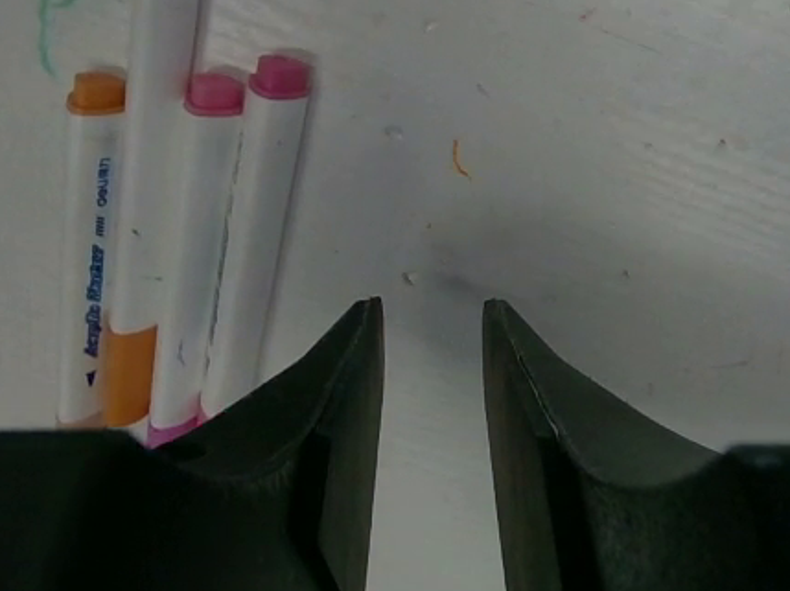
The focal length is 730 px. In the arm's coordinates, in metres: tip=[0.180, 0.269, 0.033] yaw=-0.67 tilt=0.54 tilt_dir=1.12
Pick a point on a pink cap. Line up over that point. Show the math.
Pink cap: at (282, 76)
Where the gripper would land: (445, 247)
Error right in the picture ≈ -0.034 m
Error up in the picture ≈ 0.040 m
Picture right, in the arm's axes = (cos(yaw), sin(yaw)) = (cos(-0.67), sin(-0.67)) = (0.784, -0.621)
Picture up, in the arm's axes = (-sin(yaw), cos(yaw)) = (0.621, 0.784)
Move = error right × picture right + error up × picture up = -0.034 × (0.784, -0.621) + 0.040 × (0.621, 0.784) = (-0.002, 0.052) m
New position = tip + move = (0.180, 0.269) + (-0.002, 0.052) = (0.178, 0.321) m
Distance to move = √((-0.002)² + 0.052²) = 0.052 m
Already lined up (within 0.02 m)? 0.052 ≥ 0.02, so no
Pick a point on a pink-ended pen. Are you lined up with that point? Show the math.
Pink-ended pen: at (209, 126)
Where the gripper would land: (445, 247)
Error right in the picture ≈ -0.054 m
Error up in the picture ≈ 0.028 m
Picture right, in the arm's axes = (cos(yaw), sin(yaw)) = (cos(-0.67), sin(-0.67)) = (0.784, -0.621)
Picture up, in the arm's axes = (-sin(yaw), cos(yaw)) = (0.621, 0.784)
Move = error right × picture right + error up × picture up = -0.054 × (0.784, -0.621) + 0.028 × (0.621, 0.784) = (-0.025, 0.055) m
New position = tip + move = (0.180, 0.269) + (-0.025, 0.055) = (0.155, 0.324) m
Distance to move = √((-0.025)² + 0.055²) = 0.060 m
Lined up (within 0.02 m)? 0.060 ≥ 0.02, so no
